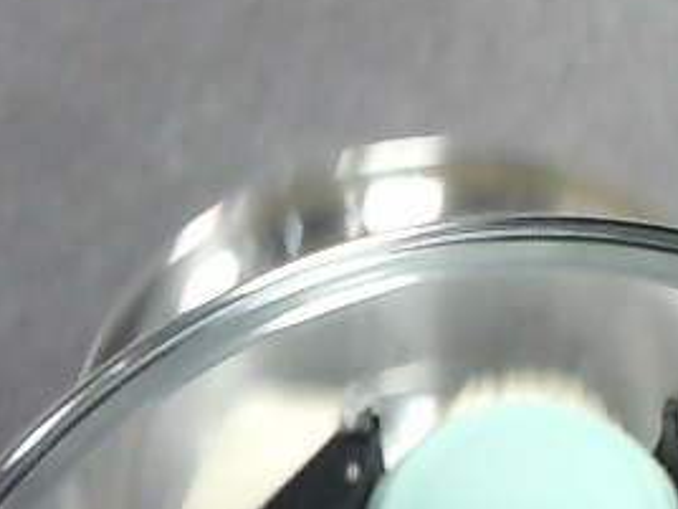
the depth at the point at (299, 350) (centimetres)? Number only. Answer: 16.8
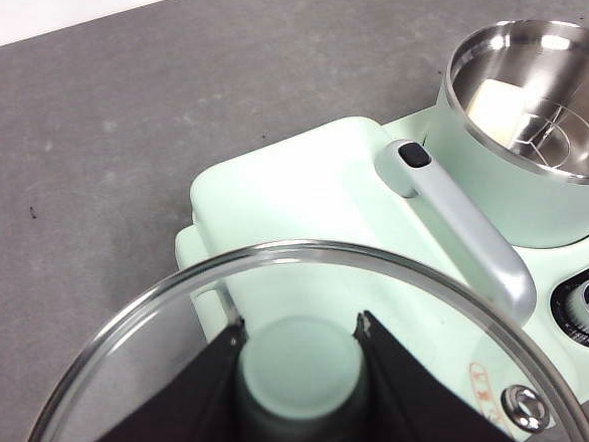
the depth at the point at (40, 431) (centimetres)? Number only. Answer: 13.0
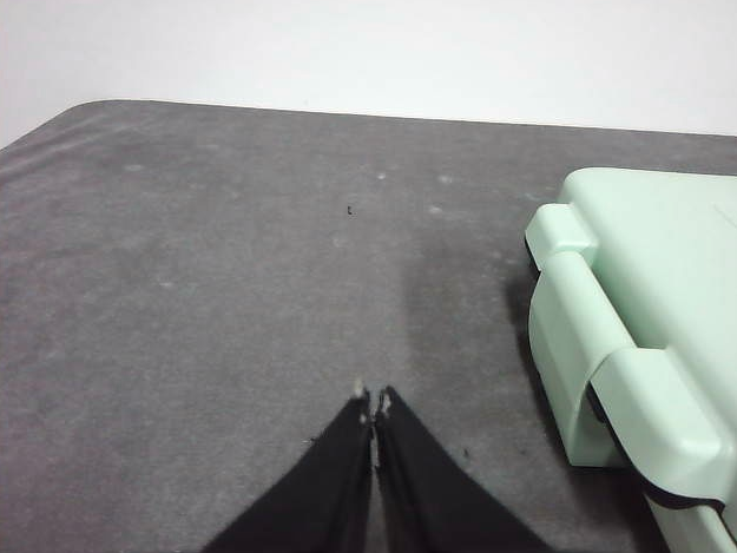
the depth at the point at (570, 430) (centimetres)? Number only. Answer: 24.2
